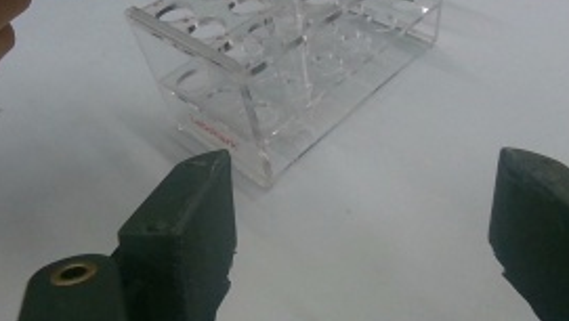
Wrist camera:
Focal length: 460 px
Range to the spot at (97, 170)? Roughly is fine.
about 26 cm
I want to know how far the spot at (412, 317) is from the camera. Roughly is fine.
about 18 cm
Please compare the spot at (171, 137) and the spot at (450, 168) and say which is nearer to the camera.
the spot at (450, 168)
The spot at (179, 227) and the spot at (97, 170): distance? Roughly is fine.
about 20 cm
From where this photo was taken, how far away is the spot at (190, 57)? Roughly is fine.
about 20 cm
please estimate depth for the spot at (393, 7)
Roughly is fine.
about 27 cm
